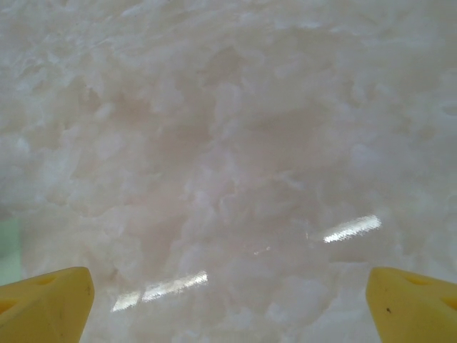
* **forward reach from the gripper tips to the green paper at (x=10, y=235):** 11.3 cm
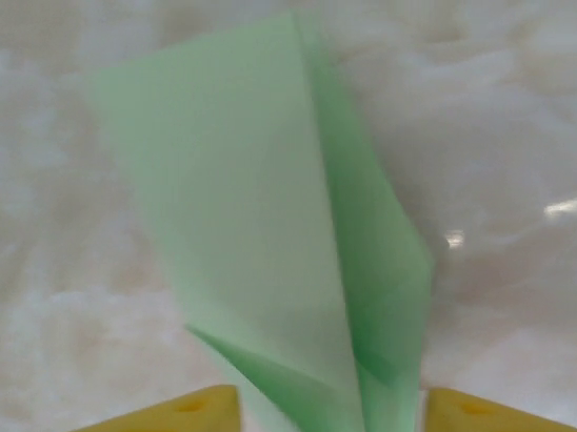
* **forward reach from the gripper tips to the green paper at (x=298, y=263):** 5.8 cm
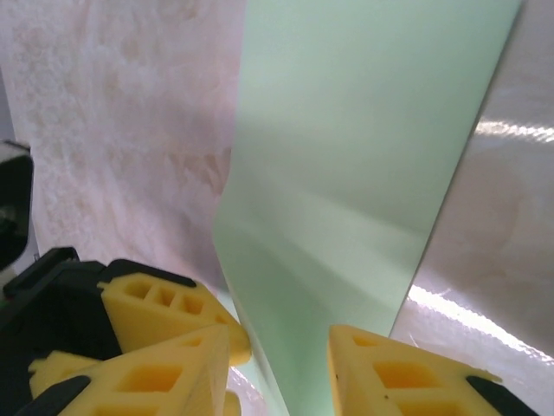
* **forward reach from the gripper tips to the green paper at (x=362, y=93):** 4.4 cm
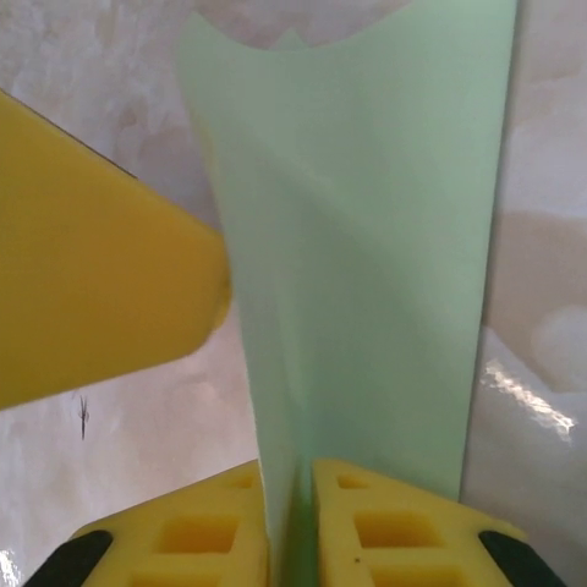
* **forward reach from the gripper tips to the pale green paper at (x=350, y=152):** 4.4 cm
